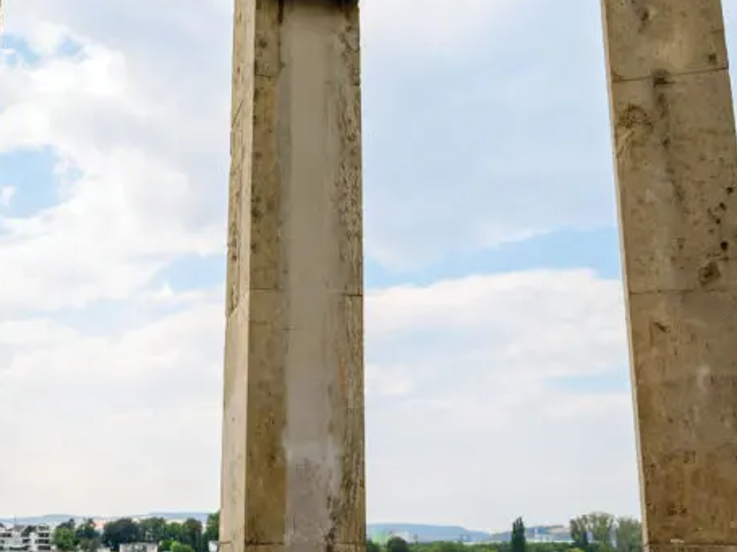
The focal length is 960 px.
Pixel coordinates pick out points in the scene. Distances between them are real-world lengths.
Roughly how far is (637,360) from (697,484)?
0.72 m

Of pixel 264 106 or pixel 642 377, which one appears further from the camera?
pixel 264 106

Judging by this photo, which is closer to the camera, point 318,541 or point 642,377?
point 642,377

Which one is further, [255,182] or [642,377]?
[255,182]

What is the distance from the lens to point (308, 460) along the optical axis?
6540mm

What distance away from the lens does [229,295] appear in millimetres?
7454

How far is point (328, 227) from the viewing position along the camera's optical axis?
6.95 meters

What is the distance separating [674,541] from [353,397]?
239cm

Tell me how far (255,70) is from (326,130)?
0.69 meters

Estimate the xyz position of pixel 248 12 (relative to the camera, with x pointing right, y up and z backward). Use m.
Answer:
(-0.94, 2.05, -7.37)

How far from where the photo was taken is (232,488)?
6785mm

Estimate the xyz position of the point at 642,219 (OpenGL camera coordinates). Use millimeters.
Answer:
(1567, 330, -5684)

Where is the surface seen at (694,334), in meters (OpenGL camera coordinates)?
(1.79, -0.32, -5.47)

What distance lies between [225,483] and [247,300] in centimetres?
141

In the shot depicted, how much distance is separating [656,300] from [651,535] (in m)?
1.28

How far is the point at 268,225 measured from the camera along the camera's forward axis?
6.82 metres

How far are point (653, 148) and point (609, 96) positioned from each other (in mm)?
435

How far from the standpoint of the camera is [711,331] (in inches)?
215

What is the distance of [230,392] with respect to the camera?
7.14 m

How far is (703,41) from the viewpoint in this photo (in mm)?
5869

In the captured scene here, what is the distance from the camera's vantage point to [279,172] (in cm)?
693
